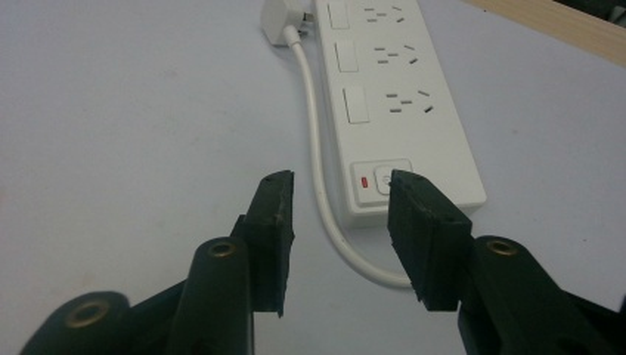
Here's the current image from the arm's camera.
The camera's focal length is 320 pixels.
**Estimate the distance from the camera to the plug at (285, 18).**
0.245m.

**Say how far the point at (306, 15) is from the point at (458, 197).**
0.187m.

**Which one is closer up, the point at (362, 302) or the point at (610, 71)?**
The point at (362, 302).

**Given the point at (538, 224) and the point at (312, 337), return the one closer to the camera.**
The point at (312, 337).

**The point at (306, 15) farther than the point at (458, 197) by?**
0.075m.

